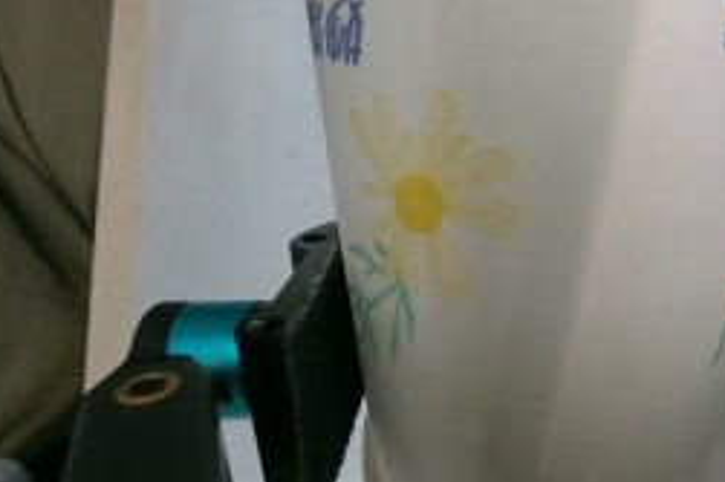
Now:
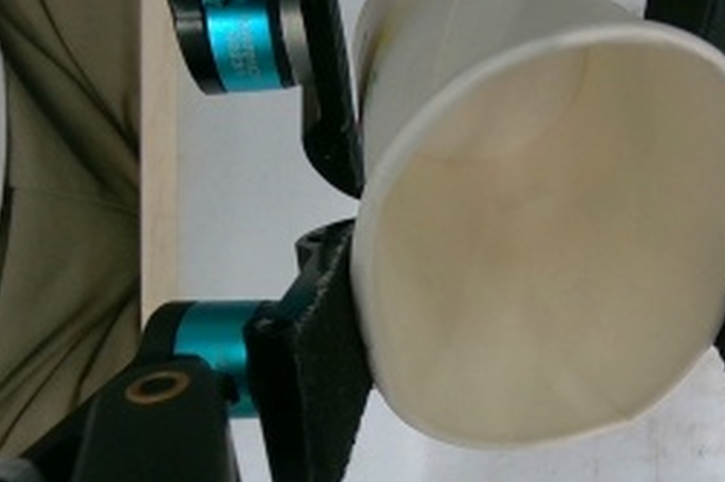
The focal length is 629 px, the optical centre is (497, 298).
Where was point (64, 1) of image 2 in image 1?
[36, 98]
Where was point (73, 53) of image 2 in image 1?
[40, 148]
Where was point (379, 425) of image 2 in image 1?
out of view
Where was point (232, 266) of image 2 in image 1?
hidden
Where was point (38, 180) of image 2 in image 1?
out of view
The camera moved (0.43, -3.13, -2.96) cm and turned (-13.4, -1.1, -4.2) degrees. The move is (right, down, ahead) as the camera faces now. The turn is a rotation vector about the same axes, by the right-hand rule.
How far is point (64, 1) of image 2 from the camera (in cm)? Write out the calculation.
Same point in image 1: (36, 98)
Lens distortion: small
With the camera's turn undone = (36, 98) rotated by (13.4, 1.1, 4.2) degrees = (24, -114)
Parallax in y = -114 - 1 = -115 px
Pixels from centre = -114 - 298 = -412 px
Depth = (focal length × move down - pixels from centre × move ahead) / parallax = (629 × (-3.13) - (-412) × (-2.96)) / (-115) = (-1968.77 - 1219.52) / (-115) = -3188.29 / (-115) = 27.7 cm
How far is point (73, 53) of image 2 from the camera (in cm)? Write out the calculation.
Same point in image 1: (40, 148)
Lens distortion: small
With the camera's turn undone = (40, 148) rotated by (13.4, 1.1, 4.2) degrees = (34, -53)
Parallax in y = -53 - 53 = -106 px
Pixels from centre = -53 - 298 = -351 px
Depth = (focal length × move down - pixels from centre × move ahead) / parallax = (629 × (-3.13) - (-351) × (-2.96)) / (-106) = (-1968.77 - 1038.96) / (-106) = -3007.73 / (-106) = 28.4 cm
